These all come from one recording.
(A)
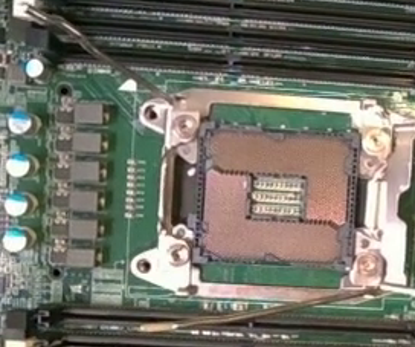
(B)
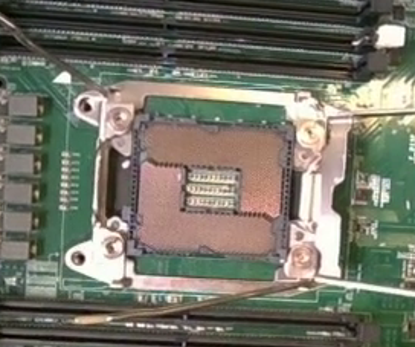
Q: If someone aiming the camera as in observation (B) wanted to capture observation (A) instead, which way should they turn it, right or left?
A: left
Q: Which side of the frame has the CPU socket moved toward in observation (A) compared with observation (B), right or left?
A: right
